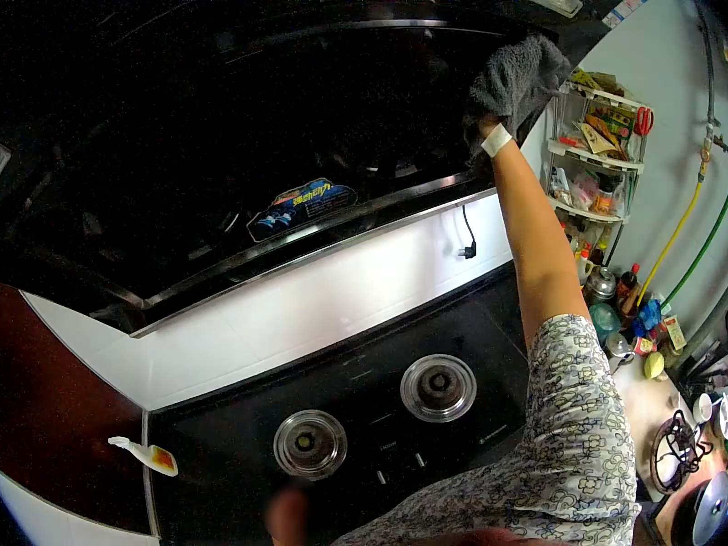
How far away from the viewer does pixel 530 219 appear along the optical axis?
0.267 metres

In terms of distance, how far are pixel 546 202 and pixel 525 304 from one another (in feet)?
0.398

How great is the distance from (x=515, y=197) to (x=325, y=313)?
1.981 ft

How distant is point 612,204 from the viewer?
2.145 ft

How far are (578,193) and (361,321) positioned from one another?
0.845 metres

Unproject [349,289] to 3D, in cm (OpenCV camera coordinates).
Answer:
(-3.8, 4.5, 74.9)

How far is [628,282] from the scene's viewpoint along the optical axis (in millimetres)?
679

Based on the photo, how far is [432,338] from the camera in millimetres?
998

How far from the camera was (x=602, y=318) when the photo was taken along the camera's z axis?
0.682 metres

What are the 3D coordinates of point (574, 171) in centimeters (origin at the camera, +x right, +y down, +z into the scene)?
(73.2, -36.1, 72.4)

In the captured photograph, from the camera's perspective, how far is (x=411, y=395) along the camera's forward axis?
73.5 centimetres

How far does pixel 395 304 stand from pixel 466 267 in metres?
0.266

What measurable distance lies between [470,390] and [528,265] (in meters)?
0.572

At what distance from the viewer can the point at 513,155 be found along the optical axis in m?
0.285

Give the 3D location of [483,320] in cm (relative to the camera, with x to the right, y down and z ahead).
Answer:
(46.0, 18.1, 99.6)

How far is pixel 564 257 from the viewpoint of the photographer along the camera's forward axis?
24.4 cm

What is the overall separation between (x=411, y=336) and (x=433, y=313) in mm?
119

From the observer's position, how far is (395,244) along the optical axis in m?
0.723
